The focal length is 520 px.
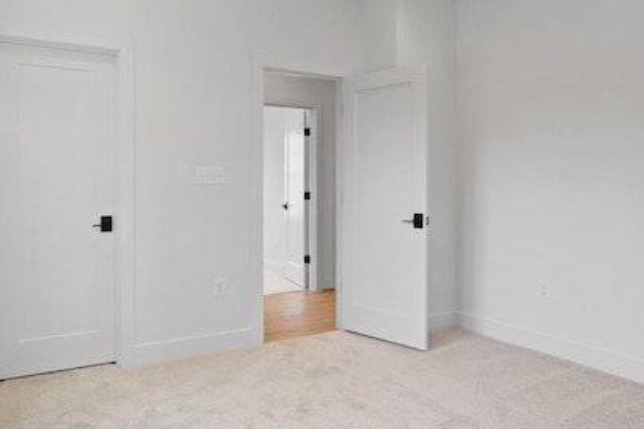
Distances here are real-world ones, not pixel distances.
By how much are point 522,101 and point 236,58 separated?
2.12m

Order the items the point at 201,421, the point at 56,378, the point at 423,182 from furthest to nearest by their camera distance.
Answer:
1. the point at 423,182
2. the point at 56,378
3. the point at 201,421

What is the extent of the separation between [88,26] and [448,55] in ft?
9.23

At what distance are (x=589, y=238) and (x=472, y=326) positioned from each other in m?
1.17

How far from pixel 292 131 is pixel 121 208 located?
136 inches

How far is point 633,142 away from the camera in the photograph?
3.36 m

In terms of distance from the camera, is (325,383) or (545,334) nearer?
(325,383)

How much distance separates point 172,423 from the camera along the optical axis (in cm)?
250

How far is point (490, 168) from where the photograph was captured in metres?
4.20

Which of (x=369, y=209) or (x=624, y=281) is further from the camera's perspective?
(x=369, y=209)

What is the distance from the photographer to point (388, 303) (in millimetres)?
4019

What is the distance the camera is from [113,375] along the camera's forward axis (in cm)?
308

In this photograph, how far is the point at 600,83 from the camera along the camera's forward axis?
138 inches

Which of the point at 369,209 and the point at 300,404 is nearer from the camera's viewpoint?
the point at 300,404

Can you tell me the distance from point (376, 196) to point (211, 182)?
4.33 feet

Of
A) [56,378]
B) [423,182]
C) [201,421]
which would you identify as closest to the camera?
[201,421]

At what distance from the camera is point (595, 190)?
3565mm

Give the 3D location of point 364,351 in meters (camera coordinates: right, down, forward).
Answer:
(0.28, 0.96, 3.74)

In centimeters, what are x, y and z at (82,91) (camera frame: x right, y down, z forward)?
(-152, -78, 311)

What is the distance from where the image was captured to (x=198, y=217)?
3.51 meters

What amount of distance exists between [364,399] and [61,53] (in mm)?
2724

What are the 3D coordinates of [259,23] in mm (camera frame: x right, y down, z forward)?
(-467, -1404, 3708)

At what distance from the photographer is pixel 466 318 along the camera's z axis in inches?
173
